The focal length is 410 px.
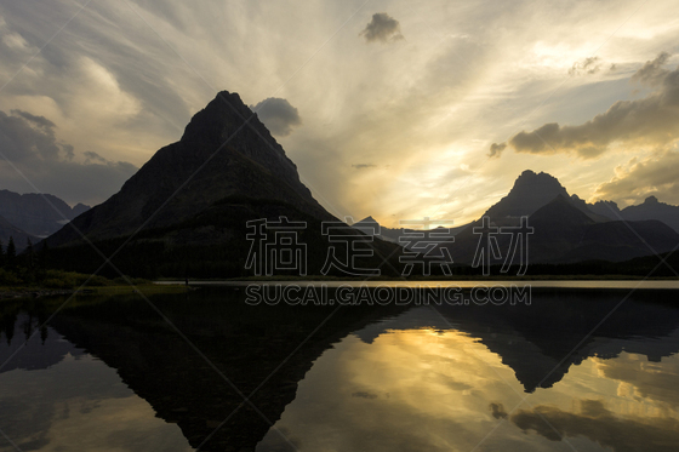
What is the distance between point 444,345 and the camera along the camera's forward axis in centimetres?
2649

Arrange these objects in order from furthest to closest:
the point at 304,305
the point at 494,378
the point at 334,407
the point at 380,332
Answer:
the point at 304,305 → the point at 380,332 → the point at 494,378 → the point at 334,407

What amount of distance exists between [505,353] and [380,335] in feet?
35.3

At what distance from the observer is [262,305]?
61.6m

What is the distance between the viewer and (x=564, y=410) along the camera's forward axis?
13.5 m

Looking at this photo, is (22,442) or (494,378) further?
(494,378)

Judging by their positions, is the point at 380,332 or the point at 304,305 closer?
the point at 380,332

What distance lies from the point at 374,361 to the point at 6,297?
90567 millimetres

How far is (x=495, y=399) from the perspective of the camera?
1525cm

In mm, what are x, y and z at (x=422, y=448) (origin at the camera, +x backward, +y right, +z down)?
(-11155, 2456, 6553)

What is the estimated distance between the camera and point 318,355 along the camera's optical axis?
24.2m

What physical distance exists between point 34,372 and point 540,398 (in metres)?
24.1

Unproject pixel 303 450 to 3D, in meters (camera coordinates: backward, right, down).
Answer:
(-11.38, -0.96, 6.49)

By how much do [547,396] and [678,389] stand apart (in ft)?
19.3

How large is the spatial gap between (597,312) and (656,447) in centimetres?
4057

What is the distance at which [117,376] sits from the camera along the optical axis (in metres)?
20.7

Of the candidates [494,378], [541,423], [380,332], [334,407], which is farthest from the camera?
[380,332]

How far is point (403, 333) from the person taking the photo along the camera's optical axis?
32.0m

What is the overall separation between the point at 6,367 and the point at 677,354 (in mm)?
37321

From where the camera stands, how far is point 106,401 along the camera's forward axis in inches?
654

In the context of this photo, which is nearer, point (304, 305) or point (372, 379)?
point (372, 379)

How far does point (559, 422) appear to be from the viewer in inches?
490

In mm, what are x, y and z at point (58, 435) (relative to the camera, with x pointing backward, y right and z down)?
(-13338, -8573, 6643)
